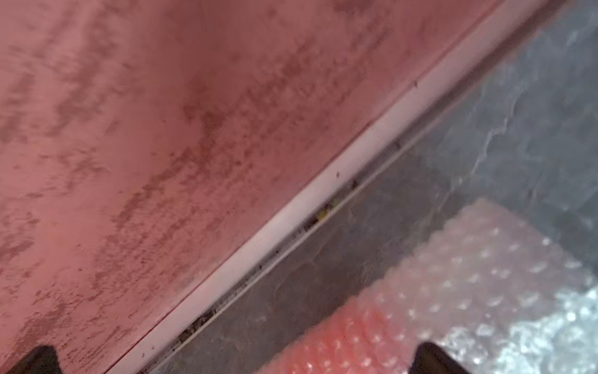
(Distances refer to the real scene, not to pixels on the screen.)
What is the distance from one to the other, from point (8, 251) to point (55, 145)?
63mm

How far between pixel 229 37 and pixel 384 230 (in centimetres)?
17.2

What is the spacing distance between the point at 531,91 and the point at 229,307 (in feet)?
0.832

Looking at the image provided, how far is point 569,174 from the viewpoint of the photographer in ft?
0.784

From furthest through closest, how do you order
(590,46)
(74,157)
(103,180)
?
(590,46) > (103,180) > (74,157)

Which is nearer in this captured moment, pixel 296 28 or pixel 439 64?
pixel 296 28

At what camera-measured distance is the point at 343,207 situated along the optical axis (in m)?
0.287

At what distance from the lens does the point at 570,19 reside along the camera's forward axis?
0.252 metres

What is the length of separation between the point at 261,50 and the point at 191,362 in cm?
25.6

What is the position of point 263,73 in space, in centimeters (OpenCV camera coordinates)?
(-1.9, -5.3, 18.0)

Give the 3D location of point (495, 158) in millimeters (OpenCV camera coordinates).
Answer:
(117, -18, 254)

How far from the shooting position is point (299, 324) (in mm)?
281

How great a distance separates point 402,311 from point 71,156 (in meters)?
0.157

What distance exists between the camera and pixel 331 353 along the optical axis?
0.619 feet

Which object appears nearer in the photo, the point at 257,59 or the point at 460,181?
the point at 257,59

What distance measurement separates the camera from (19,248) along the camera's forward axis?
15.7 centimetres

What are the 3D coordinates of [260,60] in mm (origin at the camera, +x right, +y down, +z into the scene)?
(-19, -57, 172)

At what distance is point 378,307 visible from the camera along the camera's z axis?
185mm

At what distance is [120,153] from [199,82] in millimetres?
48

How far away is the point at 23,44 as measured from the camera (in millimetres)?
99

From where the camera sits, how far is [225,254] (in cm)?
31.1

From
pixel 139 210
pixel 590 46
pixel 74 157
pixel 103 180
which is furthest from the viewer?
pixel 590 46

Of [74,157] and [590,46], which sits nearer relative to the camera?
[74,157]
